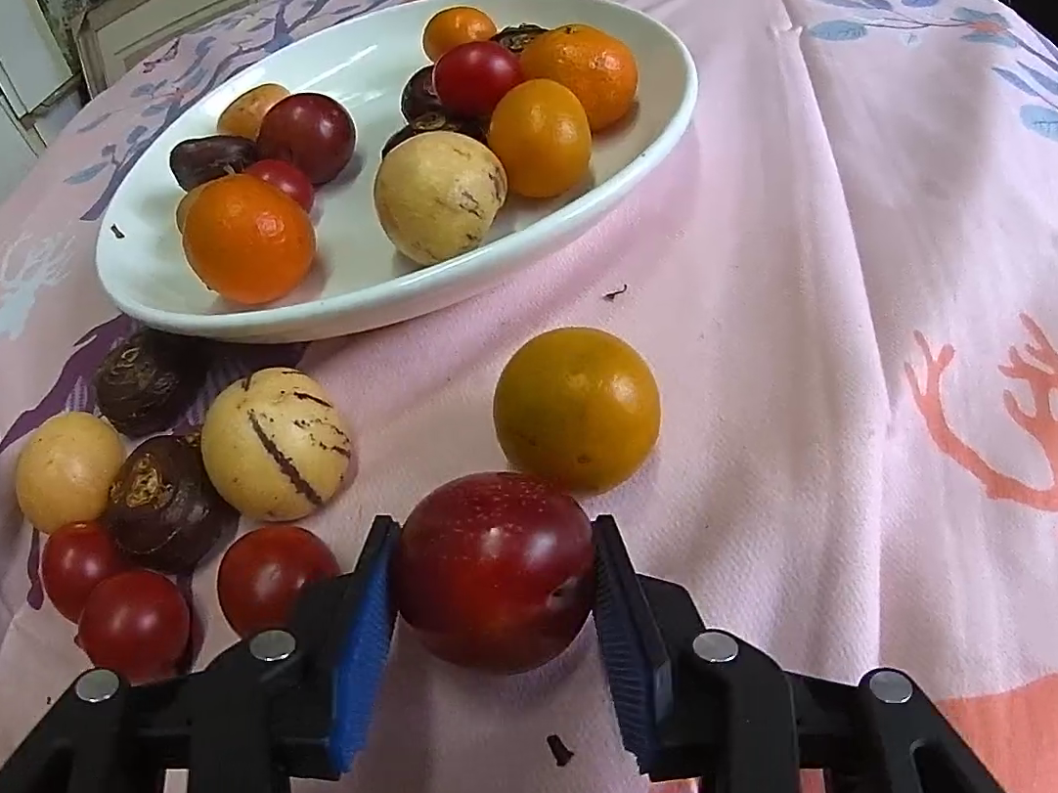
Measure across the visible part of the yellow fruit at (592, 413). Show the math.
Real span ≈ 3.7 cm
Endpoints: (501, 376), (657, 439)
Span in pixels = √((657 − 501)² + (439 − 376)²) = 168 px
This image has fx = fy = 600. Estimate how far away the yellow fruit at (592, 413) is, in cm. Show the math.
Distance = focal length × real span / span in pixels = 600 × 3.7 / 168 = 13.2 cm
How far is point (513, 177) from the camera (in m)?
0.19
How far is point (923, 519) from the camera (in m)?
0.11
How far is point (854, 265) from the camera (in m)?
0.16
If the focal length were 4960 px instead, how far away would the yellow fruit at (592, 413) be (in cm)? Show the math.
Distance = focal length × real span / span in pixels = 4960 × 3.7 / 168 = 109.2 cm
